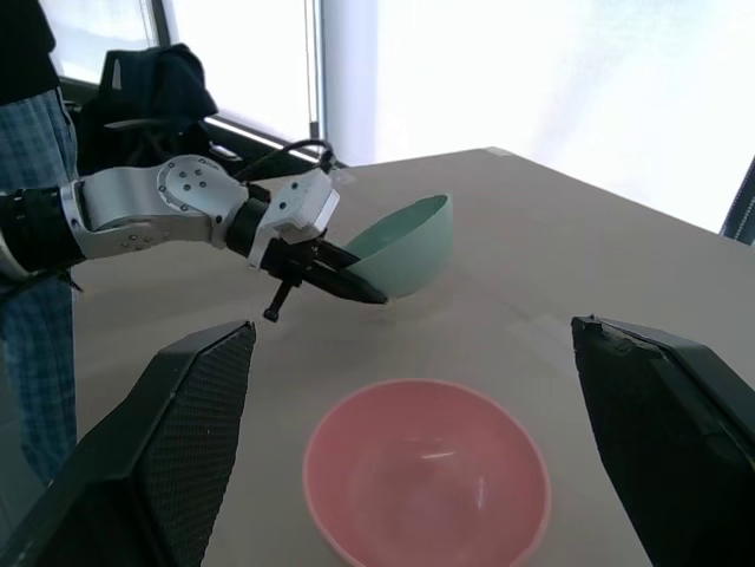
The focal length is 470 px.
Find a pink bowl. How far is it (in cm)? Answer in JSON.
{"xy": [422, 477], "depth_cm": 29.8}
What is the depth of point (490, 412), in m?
0.298
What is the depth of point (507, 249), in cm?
58.7
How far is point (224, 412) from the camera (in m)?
0.083
